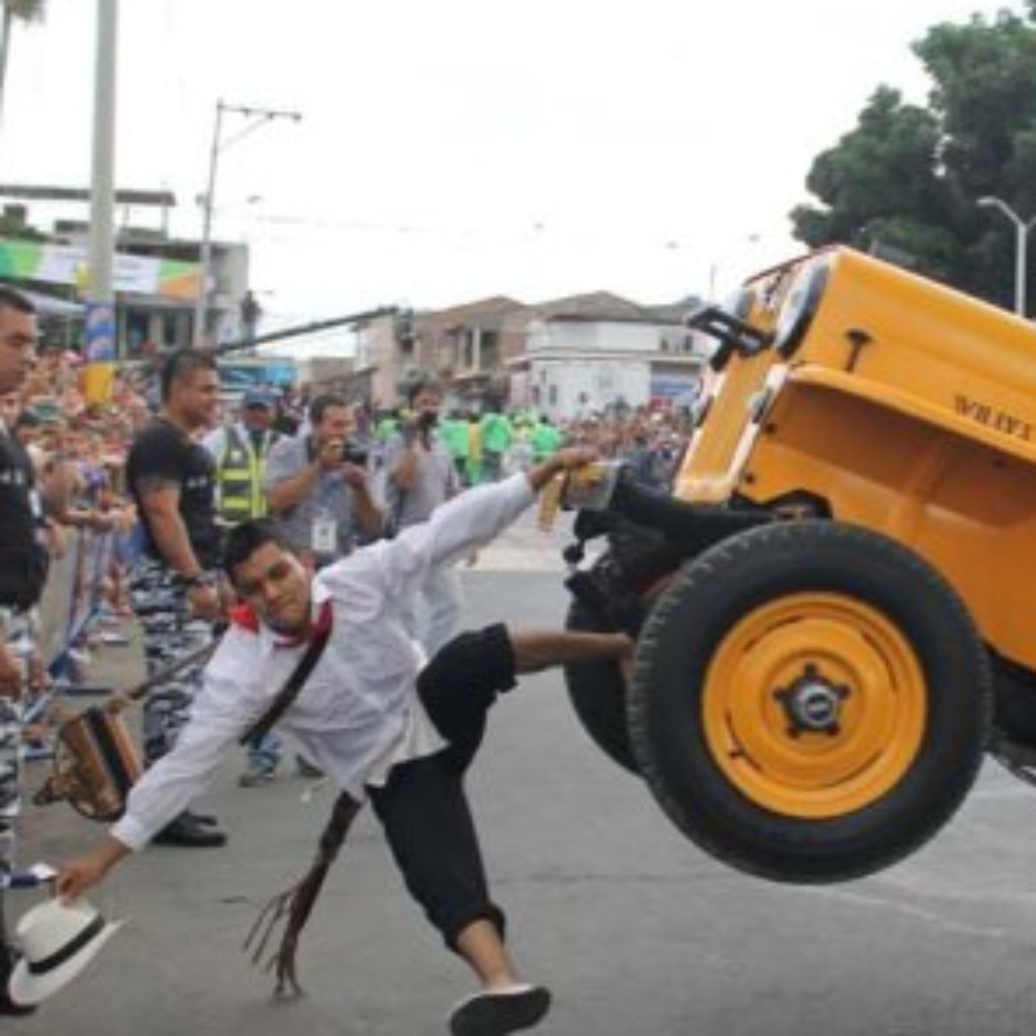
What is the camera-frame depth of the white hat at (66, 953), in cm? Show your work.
Edges: (91, 902), (10, 998)
Real size across the view ≈ 31.2 cm
Apparent size = √((91 − 10)² + (998 − 902)²) = 126 px
Focal length ≈ 1790 px
Depth = focal length × real size / apparent size = 1790 × 31.2 / 126 = 443.2 cm
